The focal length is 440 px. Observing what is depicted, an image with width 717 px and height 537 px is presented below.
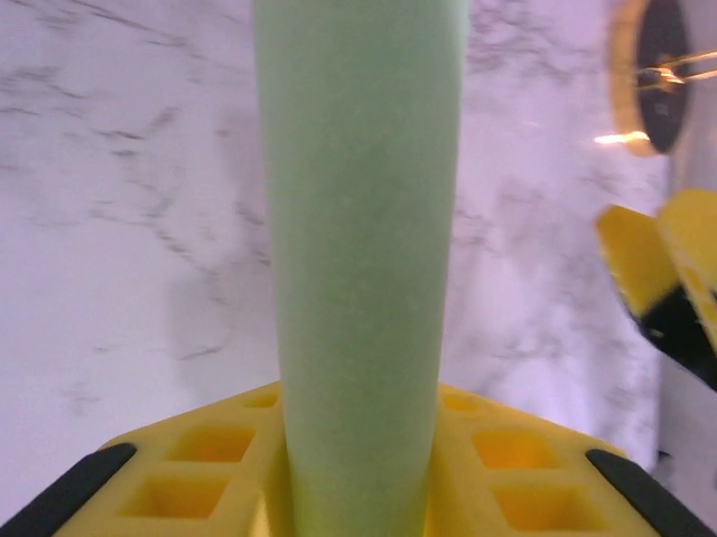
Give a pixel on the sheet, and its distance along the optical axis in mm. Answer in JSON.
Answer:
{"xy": [359, 225], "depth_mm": 52}

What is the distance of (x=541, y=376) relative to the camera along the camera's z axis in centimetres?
36.3

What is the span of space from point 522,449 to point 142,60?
0.180m

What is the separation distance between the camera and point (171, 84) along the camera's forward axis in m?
0.172

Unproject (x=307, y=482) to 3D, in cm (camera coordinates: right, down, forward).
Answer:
(-0.8, 3.4, 6.8)

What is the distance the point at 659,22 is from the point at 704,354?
34.7 centimetres

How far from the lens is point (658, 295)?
0.239m

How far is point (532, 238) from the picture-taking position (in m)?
0.338

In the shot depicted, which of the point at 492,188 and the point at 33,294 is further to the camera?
the point at 492,188

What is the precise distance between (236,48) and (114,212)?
86 mm

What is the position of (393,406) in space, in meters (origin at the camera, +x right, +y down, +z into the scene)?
(0.005, 0.020, 0.062)

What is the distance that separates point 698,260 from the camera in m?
0.141

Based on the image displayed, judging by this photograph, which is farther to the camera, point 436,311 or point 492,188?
point 492,188

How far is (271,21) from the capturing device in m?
0.047

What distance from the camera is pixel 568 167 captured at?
36.2 cm

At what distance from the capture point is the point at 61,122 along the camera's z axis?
0.151m

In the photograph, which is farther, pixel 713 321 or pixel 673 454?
pixel 673 454

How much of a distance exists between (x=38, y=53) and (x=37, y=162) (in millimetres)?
37
